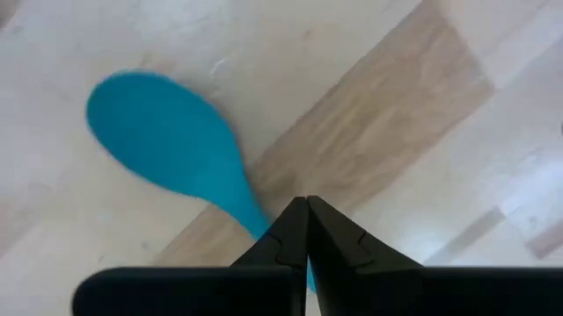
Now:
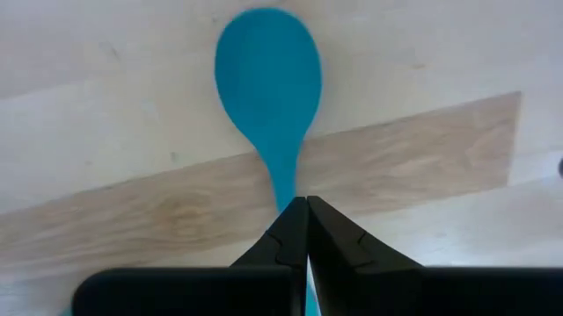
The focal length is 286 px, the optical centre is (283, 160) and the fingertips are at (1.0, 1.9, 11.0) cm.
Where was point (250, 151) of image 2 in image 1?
[206, 205]
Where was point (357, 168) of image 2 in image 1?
[318, 164]
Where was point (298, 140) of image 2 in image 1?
[240, 174]
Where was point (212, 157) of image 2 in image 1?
[178, 229]
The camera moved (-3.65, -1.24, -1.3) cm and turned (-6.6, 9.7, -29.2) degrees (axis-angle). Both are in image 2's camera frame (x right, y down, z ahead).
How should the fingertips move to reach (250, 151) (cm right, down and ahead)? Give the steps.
Same point in image 1: (206, 205)
Lens distortion: small
Corrected for the turn = (206, 205) rotated by (6.6, -9.7, 29.2) degrees = (149, 116)
Shift in x = 149 − 250 = -101 px
Pixels from centre = 149 − 283 = -134 px
Depth = (focal length × move right − pixels from centre × move ahead) / shift = (286 × (-3.65) − (-134) × (-1.3)) / (-101) = (-1043.9 − 174.2) / (-101) = -1218.1 / (-101) = 12.1 cm
Right of the camera = (x − centre x) × depth / focal length = (250 − 283) × 12.1 / 286 = -1.4 cm
Down from the camera = (y − centre y) × depth / focal length = (151 − 160) × 12.1 / 286 = -0.4 cm
From the fingertips = (right, down, depth) − fingertips = (-1.4, -0.4, 12.1) − (1.0, 1.9, 11.0) = (-2.4, -2.3, 1.1) cm
Between the fingers? no
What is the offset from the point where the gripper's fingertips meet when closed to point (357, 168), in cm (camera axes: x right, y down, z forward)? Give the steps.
Same point in image 1: (318, 164)
Lens distortion: small
Corrected for the turn = (318, 164) rotated by (6.6, -9.7, 29.2) degrees = (273, 137)
Shift in x = 273 − 357 = -84 px
Pixels from centre = 273 − 283 = -10 px
Depth = (focal length × move right − pixels from centre × move ahead) / shift = (286 × (-3.65) − (-10) × (-1.3)) / (-84) = (-1043.9 − 13) / (-84) = -1056.9 / (-84) = 12.6 cm
Right of the camera = (x − centre x) × depth / focal length = (357 − 283) × 12.6 / 286 = 3.3 cm
Down from the camera = (y − centre y) × depth / focal length = (168 − 160) × 12.6 / 286 = 0.4 cm
From the fingertips = (right, down, depth) − fingertips = (3.3, 0.4, 12.6) − (1.0, 1.9, 11.0) = (2.3, -1.5, 1.6) cm
Between the fingers? no
